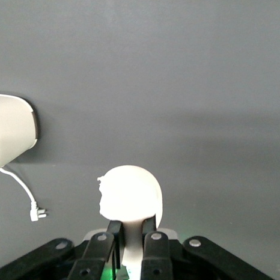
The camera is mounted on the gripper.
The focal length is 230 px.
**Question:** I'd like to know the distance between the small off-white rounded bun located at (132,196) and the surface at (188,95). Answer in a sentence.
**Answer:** From the small off-white rounded bun located at (132,196) to the surface at (188,95) it is 40 centimetres.

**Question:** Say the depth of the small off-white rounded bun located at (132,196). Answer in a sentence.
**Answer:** Relative to the camera, the small off-white rounded bun located at (132,196) sits at a depth of 15 centimetres.

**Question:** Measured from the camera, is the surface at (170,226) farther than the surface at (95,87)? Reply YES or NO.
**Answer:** YES.

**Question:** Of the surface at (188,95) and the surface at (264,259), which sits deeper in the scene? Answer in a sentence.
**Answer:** Measured from the camera, the farther of the surface at (188,95) and the surface at (264,259) is the surface at (264,259).

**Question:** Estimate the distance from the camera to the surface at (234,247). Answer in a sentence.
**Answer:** The z-distance from the camera to the surface at (234,247) is 65 centimetres.

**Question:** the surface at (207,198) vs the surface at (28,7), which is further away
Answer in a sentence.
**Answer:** Of the surface at (207,198) and the surface at (28,7), the one sitting further away is the surface at (207,198).

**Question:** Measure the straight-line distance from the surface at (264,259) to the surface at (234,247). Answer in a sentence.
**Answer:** The distance of the surface at (264,259) from the surface at (234,247) is about 10 centimetres.

